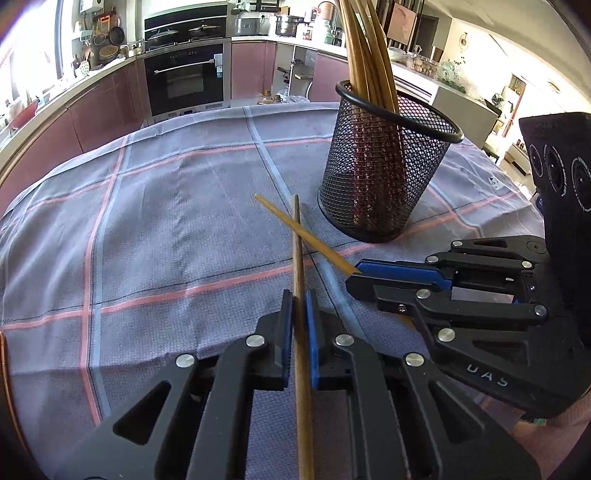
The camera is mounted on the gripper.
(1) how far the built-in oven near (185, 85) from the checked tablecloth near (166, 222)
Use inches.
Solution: 87.2 in
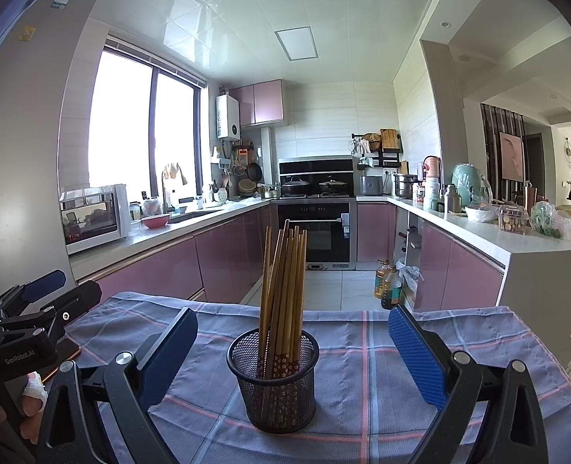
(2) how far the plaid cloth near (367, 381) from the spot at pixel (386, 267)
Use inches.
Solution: 65.0 in
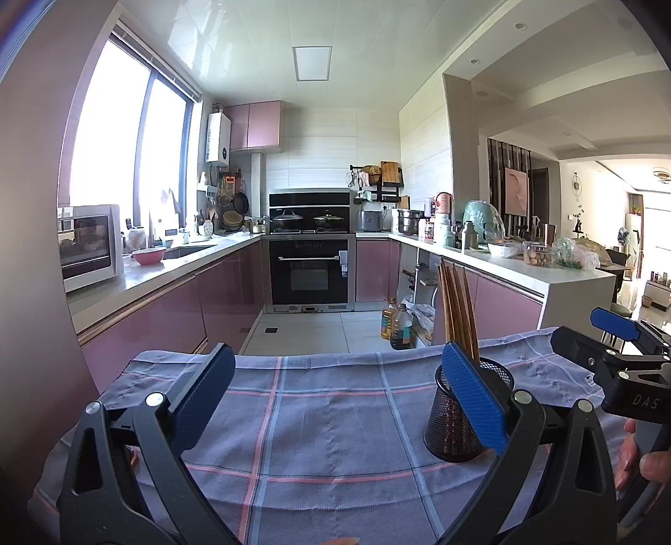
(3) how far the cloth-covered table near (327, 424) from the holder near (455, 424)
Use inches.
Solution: 6.1 in
